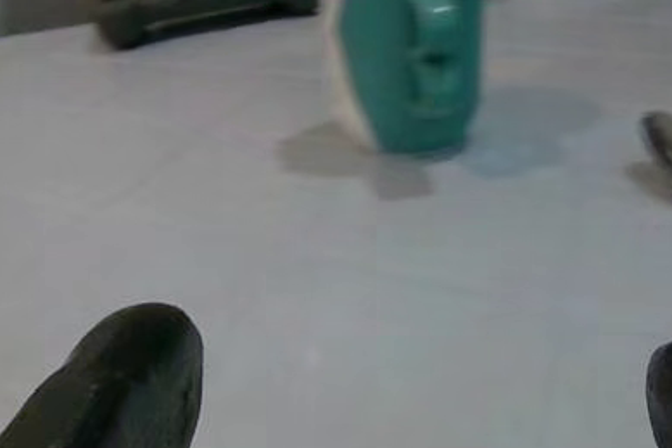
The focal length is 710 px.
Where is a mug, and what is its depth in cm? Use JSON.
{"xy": [412, 42], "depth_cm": 29.6}
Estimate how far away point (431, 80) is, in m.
0.301
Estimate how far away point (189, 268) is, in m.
0.276
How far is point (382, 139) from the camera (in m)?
0.341
